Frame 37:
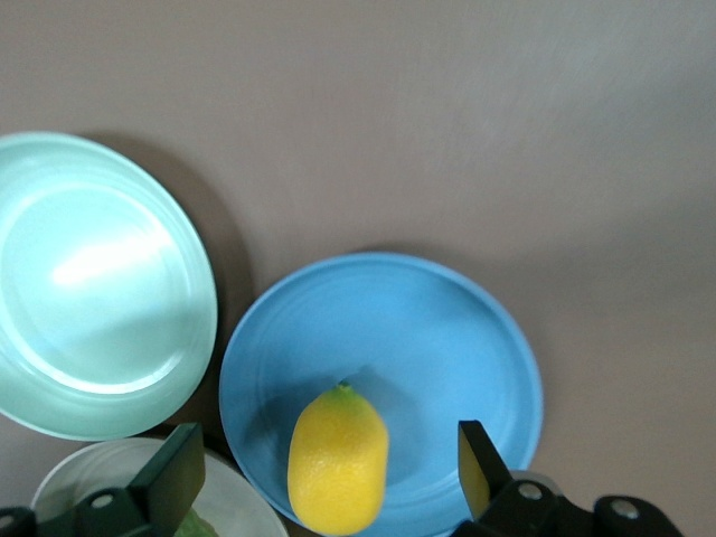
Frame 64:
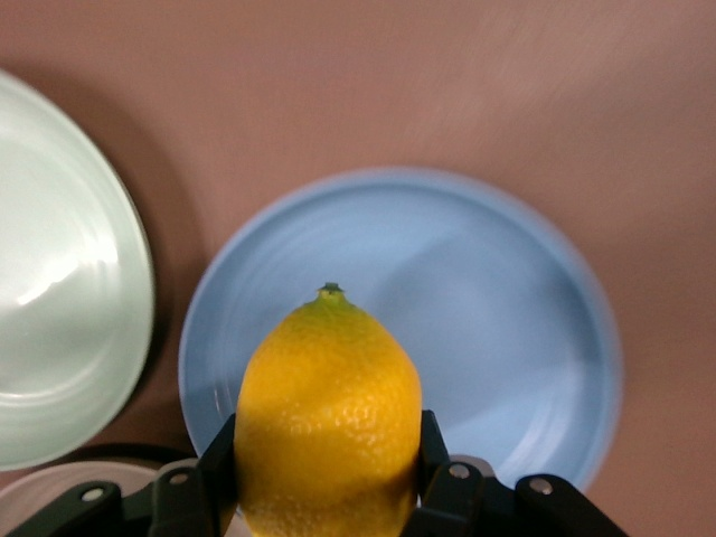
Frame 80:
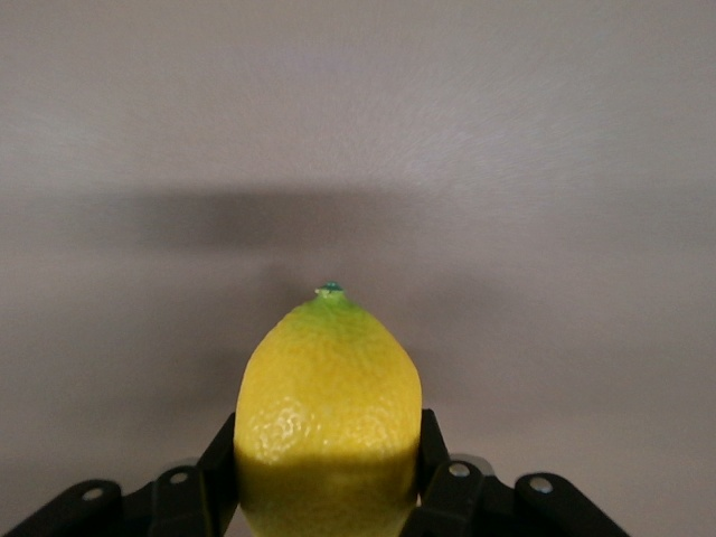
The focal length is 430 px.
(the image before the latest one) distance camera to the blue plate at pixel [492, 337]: 19.9 cm.
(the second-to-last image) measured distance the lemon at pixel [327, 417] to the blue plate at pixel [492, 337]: 11.3 cm.
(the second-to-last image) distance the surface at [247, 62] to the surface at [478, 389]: 18.5 cm.
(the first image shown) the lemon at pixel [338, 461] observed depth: 22.0 cm.
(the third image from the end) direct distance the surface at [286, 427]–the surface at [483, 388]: 12.8 cm.
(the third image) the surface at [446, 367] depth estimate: 20.4 cm.
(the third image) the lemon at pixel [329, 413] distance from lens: 10.7 cm.
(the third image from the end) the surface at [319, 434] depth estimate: 22.6 cm.
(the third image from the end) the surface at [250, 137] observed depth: 25.5 cm.
